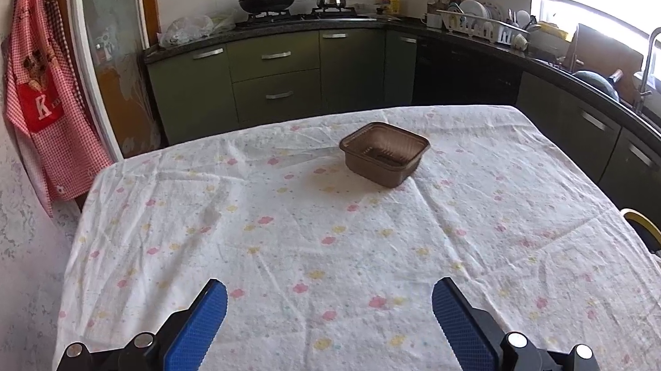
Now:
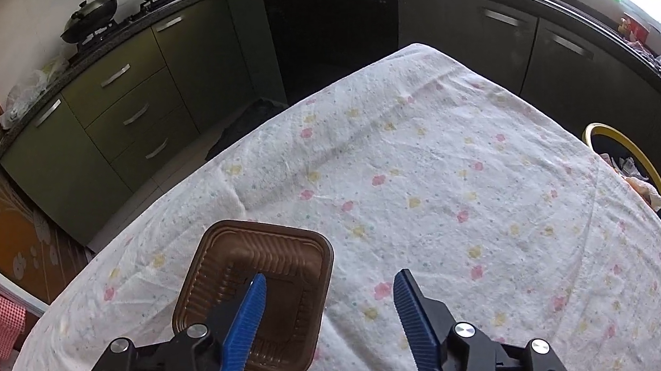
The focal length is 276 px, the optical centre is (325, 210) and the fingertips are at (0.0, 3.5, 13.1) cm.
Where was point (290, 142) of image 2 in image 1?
[421, 114]
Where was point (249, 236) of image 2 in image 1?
[390, 134]
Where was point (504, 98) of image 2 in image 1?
[554, 151]
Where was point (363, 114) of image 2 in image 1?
[462, 122]
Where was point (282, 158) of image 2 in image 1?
[416, 119]
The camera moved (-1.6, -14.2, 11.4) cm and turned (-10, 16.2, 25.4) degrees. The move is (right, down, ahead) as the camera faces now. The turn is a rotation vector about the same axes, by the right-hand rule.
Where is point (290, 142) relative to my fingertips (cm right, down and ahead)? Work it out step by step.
Same point in image 1: (421, 114)
Lens distortion: too large to triangulate
Depth by eye ~ 18.0 cm
Right of the camera ~ -2.4 cm
Down from the camera ~ -4.6 cm
From the fingertips = (right, down, depth) - fingertips = (-2.4, -4.6, 18.0) - (0.0, 3.5, 13.1) = (-2.4, -8.1, 4.9) cm
Between the fingers? no
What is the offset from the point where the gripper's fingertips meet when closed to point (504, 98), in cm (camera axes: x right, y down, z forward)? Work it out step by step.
Same point in image 1: (554, 151)
Lens distortion: too large to triangulate
Depth by eye ~ 22.1 cm
Right of the camera ~ 18.2 cm
Down from the camera ~ -11.5 cm
From the fingertips = (right, down, depth) - fingertips = (18.2, -11.5, 22.1) - (0.0, 3.5, 13.1) = (18.2, -15.0, 9.0) cm
Between the fingers? no
